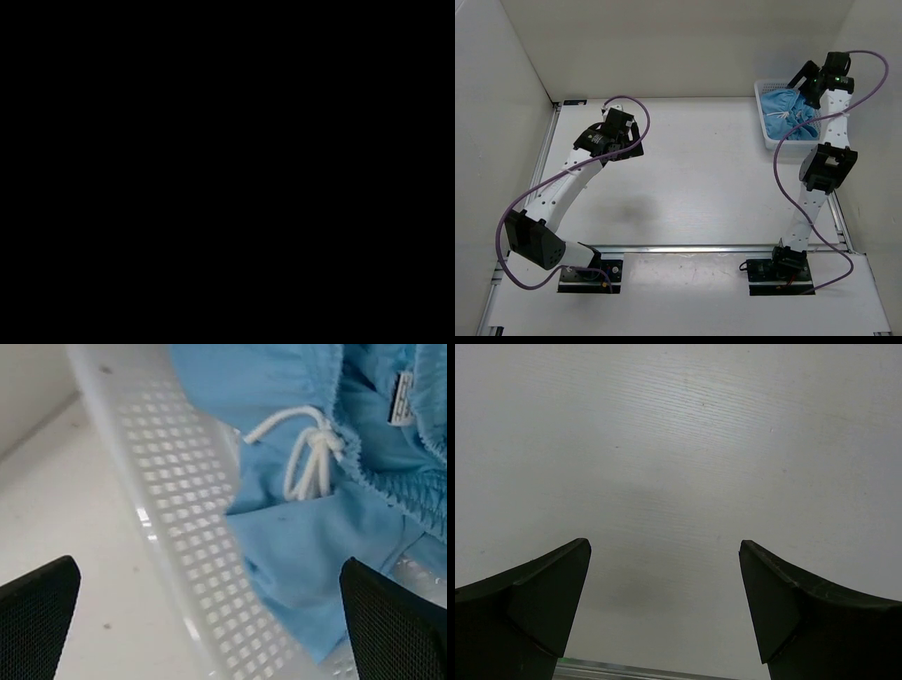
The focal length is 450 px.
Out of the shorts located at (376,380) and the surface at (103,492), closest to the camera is the shorts located at (376,380).
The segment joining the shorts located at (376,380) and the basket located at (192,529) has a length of 6.1 inches.
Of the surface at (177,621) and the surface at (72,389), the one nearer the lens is the surface at (177,621).
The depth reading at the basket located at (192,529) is 12.5 inches.
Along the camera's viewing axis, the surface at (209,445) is 14.3 inches out.
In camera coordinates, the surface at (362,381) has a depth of 11.1 inches.
